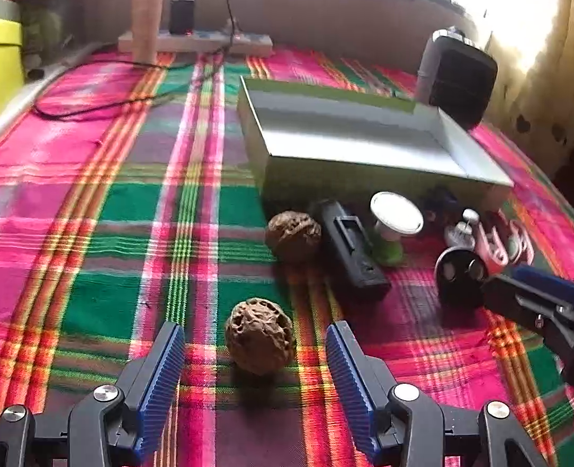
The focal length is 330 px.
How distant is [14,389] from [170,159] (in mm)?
186

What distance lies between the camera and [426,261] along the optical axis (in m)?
0.206

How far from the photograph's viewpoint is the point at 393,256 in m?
0.191

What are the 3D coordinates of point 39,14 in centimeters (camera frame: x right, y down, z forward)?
(-38.4, -36.5, 32.1)

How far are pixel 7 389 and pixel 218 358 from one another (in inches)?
4.05

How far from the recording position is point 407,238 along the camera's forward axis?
218 millimetres

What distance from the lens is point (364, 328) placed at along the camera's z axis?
16.0 cm

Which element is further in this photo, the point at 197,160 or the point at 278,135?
the point at 278,135

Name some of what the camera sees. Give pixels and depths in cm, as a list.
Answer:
- brown walnut (260,336): 12.0 cm
- power strip (197,40): 44.2 cm
- black rectangular block (353,252): 16.8 cm

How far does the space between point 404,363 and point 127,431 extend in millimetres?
133

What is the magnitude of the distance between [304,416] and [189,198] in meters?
0.146

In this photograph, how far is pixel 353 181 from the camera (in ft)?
0.693

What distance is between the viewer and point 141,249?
0.548ft

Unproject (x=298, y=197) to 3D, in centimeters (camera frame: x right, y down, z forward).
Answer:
(0.8, -2.3, 21.2)

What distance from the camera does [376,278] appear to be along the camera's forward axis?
160 mm

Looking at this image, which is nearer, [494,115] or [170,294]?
[170,294]

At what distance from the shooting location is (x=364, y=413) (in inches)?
2.87

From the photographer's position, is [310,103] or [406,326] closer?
[406,326]
